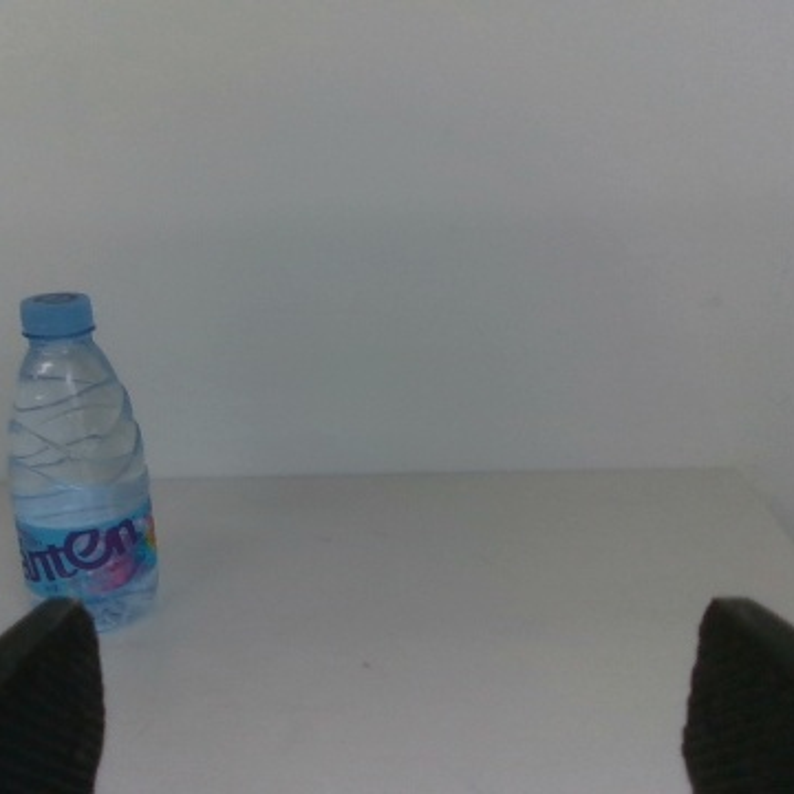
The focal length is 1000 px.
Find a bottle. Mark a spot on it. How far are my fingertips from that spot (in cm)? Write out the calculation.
Where the fingertips would meet: at (404, 661), depth ~ 11.9 cm
Bottle: at (80, 499), depth ~ 46.8 cm
Forward = object depth - fingertip depth = 46.8 - 11.9 = 34.9 cm
Right of the fingertips ~ -13.2 cm
Down from the fingertips ~ 1.7 cm
Straight-line distance = sqrt(forward**2 + right**2 + down**2) = sqrt(34.9**2 + (-13.2)**2 + 1.7**2) = 37.4 cm
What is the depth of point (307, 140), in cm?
59.1
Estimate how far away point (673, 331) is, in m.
0.623
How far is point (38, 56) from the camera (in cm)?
58.1
